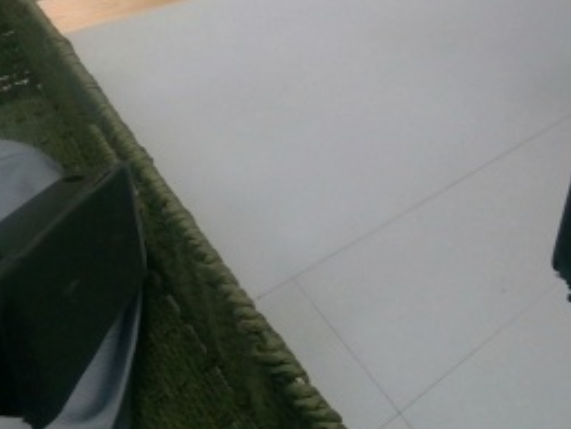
<question>Which is the far one, pixel (523, 345) or pixel (47, 150)?</question>
<answer>pixel (47, 150)</answer>
<question>Need the camera-distance difference: pixel (441, 125) minus pixel (67, 225). Report lengths in m.</question>
<answer>Pixel (441, 125) is farther by 0.290 metres.</answer>
<question>quick q: pixel (127, 65) under 0.8 metres from the cam? Yes or no?</question>
<answer>yes</answer>
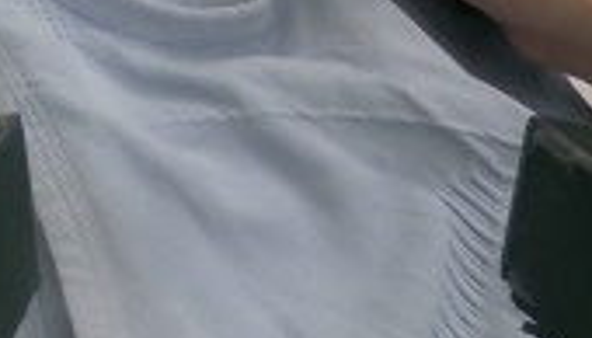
<question>Which is the far one, pixel (106, 238) or pixel (301, 85)?</question>
<answer>pixel (301, 85)</answer>
<question>quick q: pixel (471, 266) under 0.1 metres from the cam? Yes or no?</question>
<answer>no</answer>
